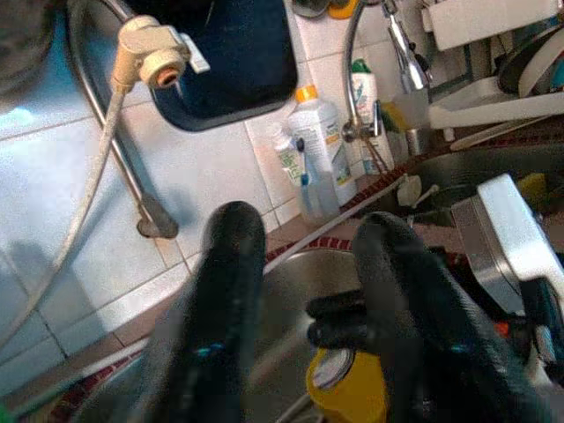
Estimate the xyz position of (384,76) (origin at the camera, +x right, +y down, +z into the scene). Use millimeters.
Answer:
(227, -313, 817)

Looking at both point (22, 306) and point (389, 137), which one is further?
point (389, 137)

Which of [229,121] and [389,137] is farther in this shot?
[389,137]

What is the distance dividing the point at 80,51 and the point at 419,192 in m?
0.66

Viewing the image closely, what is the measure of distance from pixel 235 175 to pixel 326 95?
10.68 inches

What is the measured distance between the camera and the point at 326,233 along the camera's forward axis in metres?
0.58

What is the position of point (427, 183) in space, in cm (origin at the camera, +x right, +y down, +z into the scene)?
(32.0, -6.3, 80.2)

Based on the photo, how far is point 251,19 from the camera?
0.55 meters

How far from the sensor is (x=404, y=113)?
77.4 centimetres

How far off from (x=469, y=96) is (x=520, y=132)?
0.723 ft

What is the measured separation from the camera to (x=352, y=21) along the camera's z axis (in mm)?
666

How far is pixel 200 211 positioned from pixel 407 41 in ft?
1.41

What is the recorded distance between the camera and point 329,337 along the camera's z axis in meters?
0.20

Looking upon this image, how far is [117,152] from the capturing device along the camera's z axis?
17.70 inches

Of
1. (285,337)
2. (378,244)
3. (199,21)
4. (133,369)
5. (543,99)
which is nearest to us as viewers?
(378,244)

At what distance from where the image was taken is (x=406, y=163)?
2.596 feet

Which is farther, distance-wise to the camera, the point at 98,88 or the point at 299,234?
the point at 299,234

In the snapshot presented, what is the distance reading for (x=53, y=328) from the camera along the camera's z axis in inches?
17.18

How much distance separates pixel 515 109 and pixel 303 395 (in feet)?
2.24

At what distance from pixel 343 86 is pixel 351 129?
0.09m

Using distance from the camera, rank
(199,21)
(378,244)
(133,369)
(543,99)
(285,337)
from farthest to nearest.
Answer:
(543,99), (285,337), (199,21), (133,369), (378,244)

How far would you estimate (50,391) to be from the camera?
37.8 centimetres

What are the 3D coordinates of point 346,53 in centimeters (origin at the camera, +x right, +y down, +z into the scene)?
(11.9, -31.1, 69.4)
